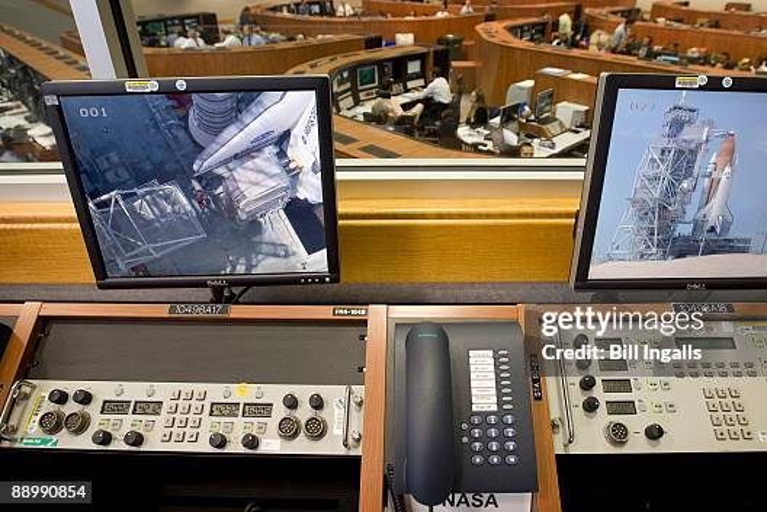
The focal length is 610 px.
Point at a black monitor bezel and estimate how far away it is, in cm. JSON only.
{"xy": [199, 88], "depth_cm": 85.5}
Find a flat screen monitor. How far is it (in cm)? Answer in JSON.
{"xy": [201, 178], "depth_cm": 90.9}
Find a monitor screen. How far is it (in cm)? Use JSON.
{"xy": [712, 179], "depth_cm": 92.4}
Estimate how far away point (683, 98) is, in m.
0.87
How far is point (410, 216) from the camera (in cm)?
116.3
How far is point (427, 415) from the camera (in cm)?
80.2
